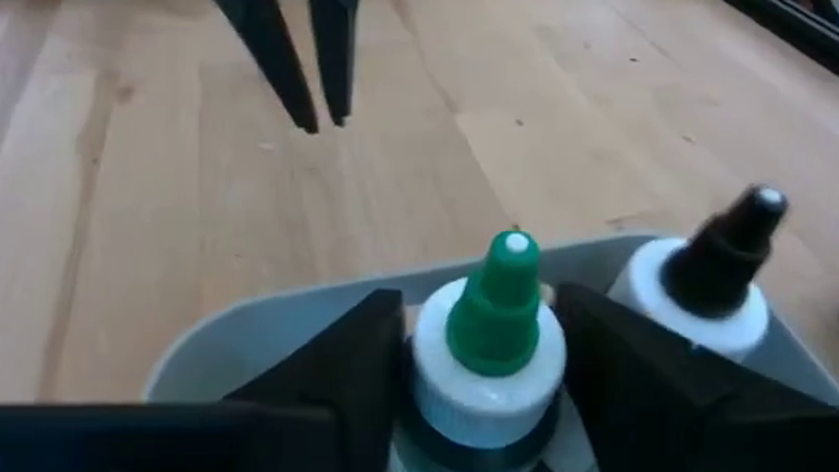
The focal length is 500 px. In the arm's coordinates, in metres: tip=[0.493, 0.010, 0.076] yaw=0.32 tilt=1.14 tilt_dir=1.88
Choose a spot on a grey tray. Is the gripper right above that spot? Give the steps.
Grey tray: at (292, 314)
Where the gripper would land: (454, 446)
Error right in the image ≈ -0.043 m
Error up in the image ≈ 0.002 m
Image right, in the arm's axes = (cos(yaw), sin(yaw)) = (cos(0.32), sin(0.32)) = (0.949, 0.315)
Image up, in the arm's axes = (-sin(yaw), cos(yaw)) = (-0.315, 0.949)
Move = error right × image right + error up × image up = -0.043 × (0.949, 0.315) + 0.002 × (-0.315, 0.949) = (-0.041, -0.012) m
Target = tip + move = (0.493, 0.010) + (-0.041, -0.012) = (0.452, -0.002) m
Distance to move = √((-0.041)² + (-0.012)²) = 0.043 m
Lined up (within 0.02 m)? 0.043 ≥ 0.02, so no
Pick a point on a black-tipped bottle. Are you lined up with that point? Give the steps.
Black-tipped bottle: at (711, 269)
Where the gripper would land: (454, 446)
Error right in the image ≈ 0.038 m
Error up in the image ≈ -0.007 m, ignoring height (the point only appears above the landing spot because of the viewpoint)
Image right, in the arm's axes = (cos(yaw), sin(yaw)) = (cos(0.32), sin(0.32)) = (0.949, 0.315)
Image up, in the arm's axes = (-sin(yaw), cos(yaw)) = (-0.315, 0.949)
Move = error right × image right + error up × image up = 0.038 × (0.949, 0.315) + (-0.007) × (-0.315, 0.949) = (0.038, 0.005) m
Target = tip + move = (0.493, 0.010) + (0.038, 0.005) = (0.531, 0.015) m
Distance to move = √(0.038² + 0.005²) = 0.038 m
Lined up (within 0.02 m)? 0.038 ≥ 0.02, so no
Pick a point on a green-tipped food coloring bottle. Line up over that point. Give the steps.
Green-tipped food coloring bottle: at (501, 320)
Where the gripper would land: (454, 446)
Error right in the image ≈ -0.001 m
Error up in the image ≈ -0.022 m, ignoring height (the point only appears above the landing spot because of the viewpoint)
Image right, in the arm's axes = (cos(yaw), sin(yaw)) = (cos(0.32), sin(0.32)) = (0.949, 0.315)
Image up, in the arm's axes = (-sin(yaw), cos(yaw)) = (-0.315, 0.949)
Move = error right × image right + error up × image up = -0.001 × (0.949, 0.315) + (-0.022) × (-0.315, 0.949) = (0.006, -0.021) m
Target = tip + move = (0.493, 0.010) + (0.006, -0.021) = (0.499, -0.011) m
Distance to move = √(0.006² + (-0.021)²) = 0.022 m
Already lined up (within 0.02 m)? 0.022 ≥ 0.02, so no
